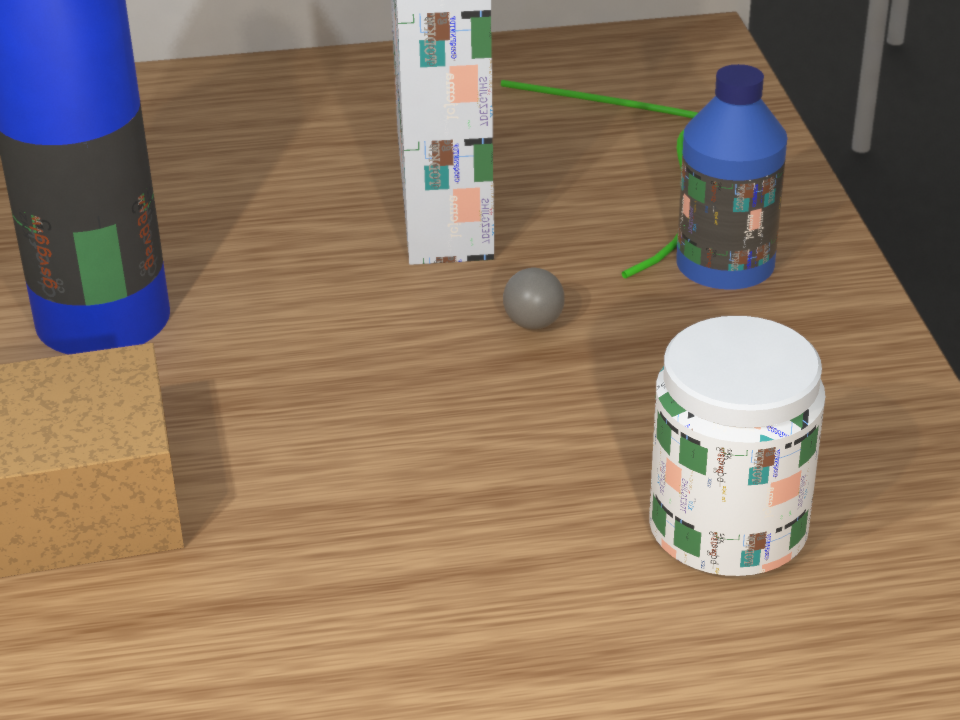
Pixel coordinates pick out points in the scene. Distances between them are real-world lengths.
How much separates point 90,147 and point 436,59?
0.225 metres

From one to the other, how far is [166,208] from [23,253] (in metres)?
0.182

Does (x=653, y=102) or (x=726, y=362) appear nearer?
(x=726, y=362)

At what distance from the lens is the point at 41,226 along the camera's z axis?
1107 millimetres

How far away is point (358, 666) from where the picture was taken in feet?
3.092

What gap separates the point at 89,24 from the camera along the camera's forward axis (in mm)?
1035

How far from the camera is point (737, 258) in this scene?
1196mm

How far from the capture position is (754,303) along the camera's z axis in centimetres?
119.7

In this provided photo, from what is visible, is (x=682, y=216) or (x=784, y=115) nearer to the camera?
(x=682, y=216)

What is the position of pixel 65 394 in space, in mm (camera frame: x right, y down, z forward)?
(-231, 19, 1016)

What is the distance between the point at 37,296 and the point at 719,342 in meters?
0.447

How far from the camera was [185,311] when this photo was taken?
1200 mm

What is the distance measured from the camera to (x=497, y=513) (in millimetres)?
1036

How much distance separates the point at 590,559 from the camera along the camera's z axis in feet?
3.294

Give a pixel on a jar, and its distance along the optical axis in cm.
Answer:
(736,445), 92.9 cm

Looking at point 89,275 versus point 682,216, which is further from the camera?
point 682,216

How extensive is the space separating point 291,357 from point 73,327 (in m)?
0.138

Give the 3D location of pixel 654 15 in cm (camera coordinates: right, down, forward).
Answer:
(14.7, -29.0, 153.1)
